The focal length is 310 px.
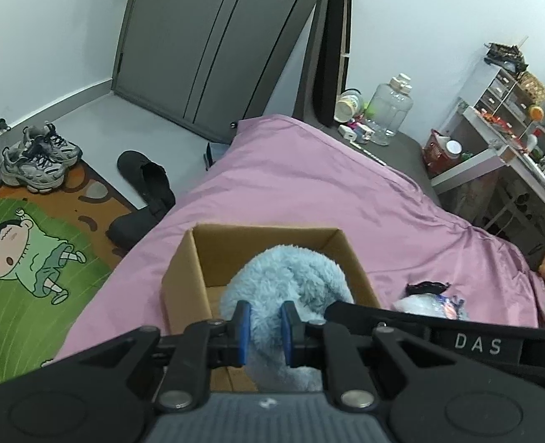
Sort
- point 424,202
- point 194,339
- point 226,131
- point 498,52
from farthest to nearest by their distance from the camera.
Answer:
1. point 226,131
2. point 498,52
3. point 424,202
4. point 194,339

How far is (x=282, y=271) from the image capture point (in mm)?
166

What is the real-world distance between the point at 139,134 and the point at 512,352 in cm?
137.8

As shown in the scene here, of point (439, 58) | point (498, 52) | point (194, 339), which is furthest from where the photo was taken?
point (439, 58)

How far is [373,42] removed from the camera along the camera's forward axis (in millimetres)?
951

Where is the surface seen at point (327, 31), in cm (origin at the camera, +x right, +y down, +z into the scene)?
(14.0, -48.2, 67.8)

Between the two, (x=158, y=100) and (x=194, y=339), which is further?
(x=158, y=100)

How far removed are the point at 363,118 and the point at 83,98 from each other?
1.205 meters

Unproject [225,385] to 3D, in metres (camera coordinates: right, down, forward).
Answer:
(-0.028, 0.099, 0.168)

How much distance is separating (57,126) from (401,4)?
4.637ft

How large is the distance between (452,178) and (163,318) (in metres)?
0.853

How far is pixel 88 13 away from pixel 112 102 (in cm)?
49.4

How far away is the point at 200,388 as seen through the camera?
0.061 metres

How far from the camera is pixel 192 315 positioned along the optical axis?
0.699ft

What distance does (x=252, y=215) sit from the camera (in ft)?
1.365

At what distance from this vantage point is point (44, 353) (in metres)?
0.535

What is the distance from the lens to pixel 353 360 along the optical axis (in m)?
0.074

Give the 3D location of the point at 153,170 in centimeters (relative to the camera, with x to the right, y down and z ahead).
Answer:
(-39.6, -17.4, 98.3)

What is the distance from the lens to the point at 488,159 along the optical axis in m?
0.637

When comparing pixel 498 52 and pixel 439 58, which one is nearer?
pixel 498 52

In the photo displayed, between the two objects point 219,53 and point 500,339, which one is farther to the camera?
point 219,53

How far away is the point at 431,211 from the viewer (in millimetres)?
645

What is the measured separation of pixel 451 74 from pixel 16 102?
1.609 meters
